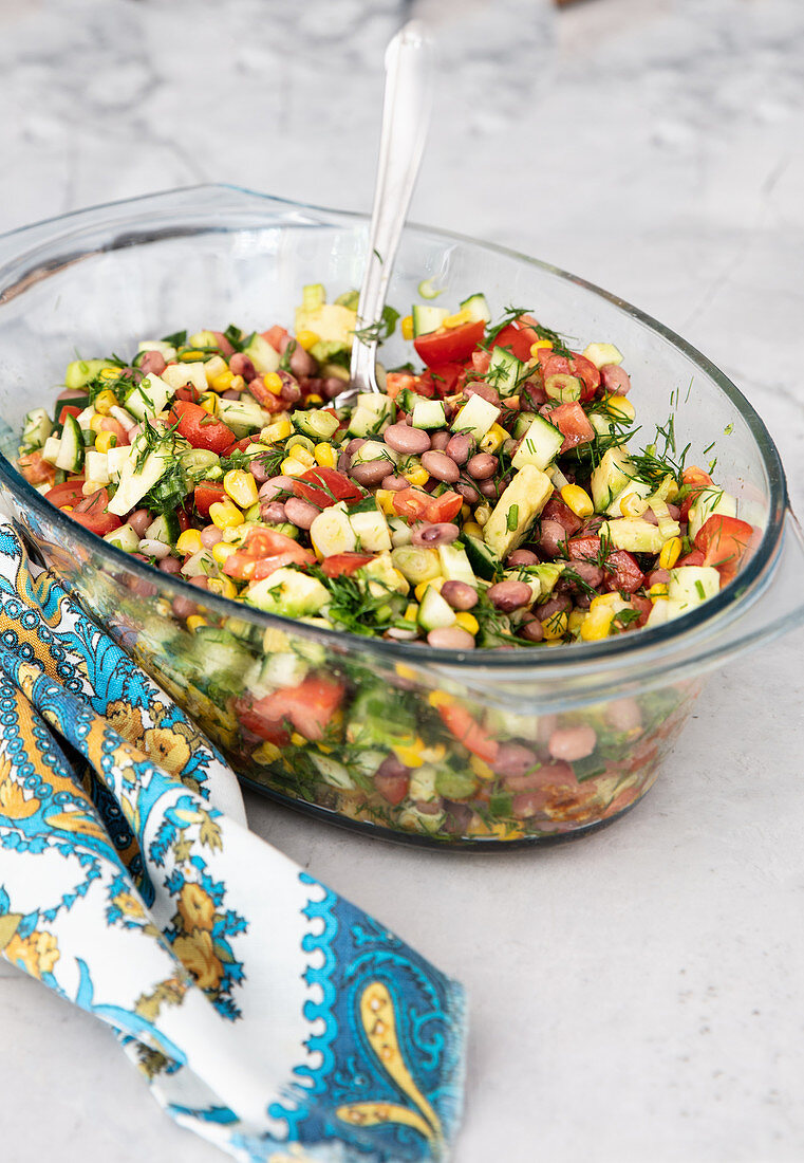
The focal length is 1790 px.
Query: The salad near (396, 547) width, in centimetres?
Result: 18.0 cm wide.
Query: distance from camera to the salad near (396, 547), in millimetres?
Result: I'd estimate 592 mm.
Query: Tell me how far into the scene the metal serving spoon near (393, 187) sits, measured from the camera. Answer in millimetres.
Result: The depth is 680 mm.
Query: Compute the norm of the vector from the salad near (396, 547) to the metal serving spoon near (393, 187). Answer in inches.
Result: They're about 6.5 in apart.
